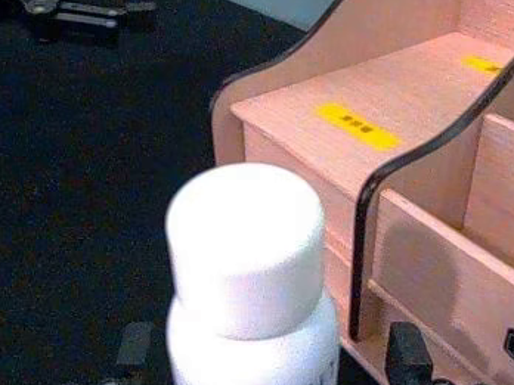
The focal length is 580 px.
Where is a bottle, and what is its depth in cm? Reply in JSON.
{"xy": [251, 332], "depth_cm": 12.8}
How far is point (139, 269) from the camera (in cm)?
32.5
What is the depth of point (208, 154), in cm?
42.5
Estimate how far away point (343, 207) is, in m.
0.25
